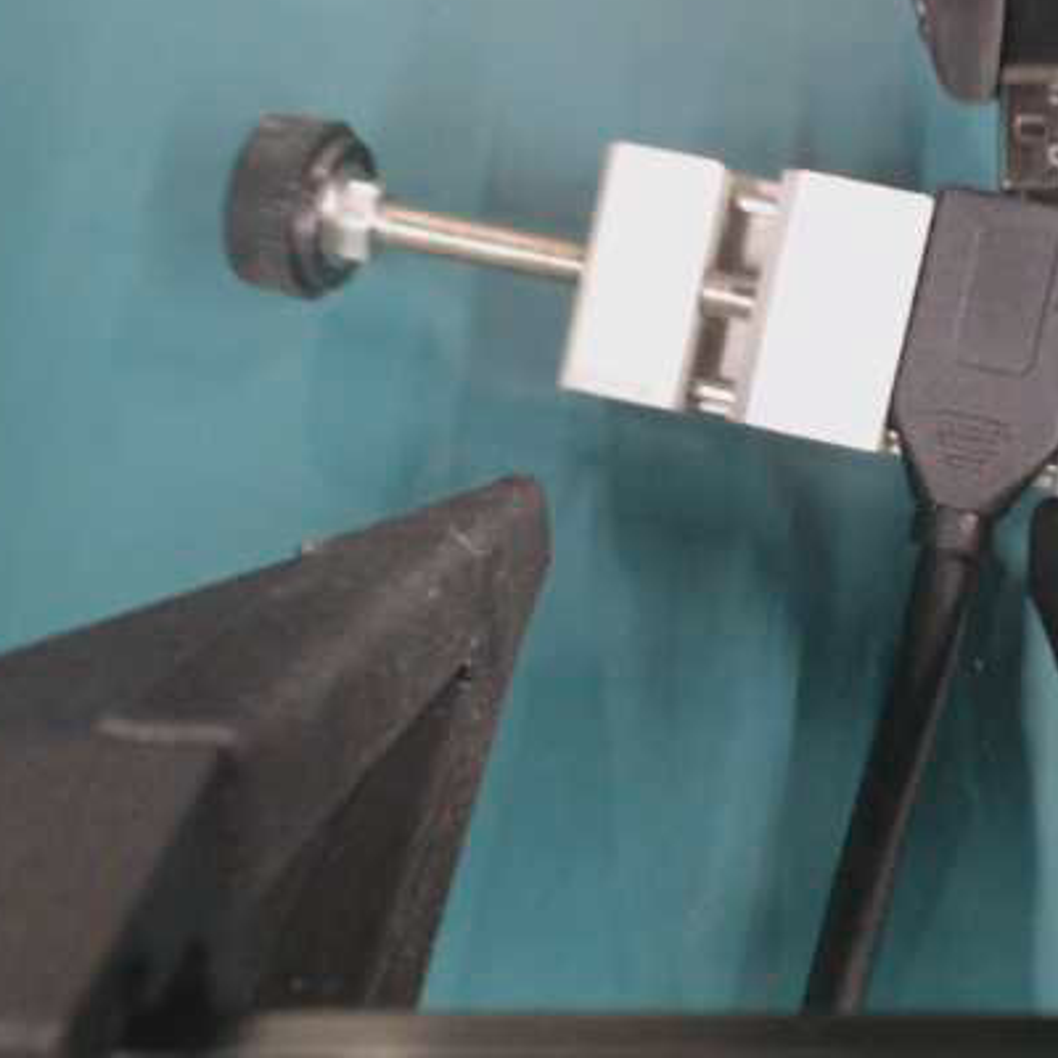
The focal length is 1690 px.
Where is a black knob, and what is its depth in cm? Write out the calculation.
Location: (294, 157)
Endpoints: (278, 289), (315, 119)
Size in the image = √((315 - 278)² + (289 - 119)²) = 174 px
True size ≈ 1.9 cm
Depth = focal length × true size / size in the image = 1690 × 1.9 / 174 = 18.5 cm
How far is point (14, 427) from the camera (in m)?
0.189
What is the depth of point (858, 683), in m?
0.176
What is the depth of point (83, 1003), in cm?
8.4
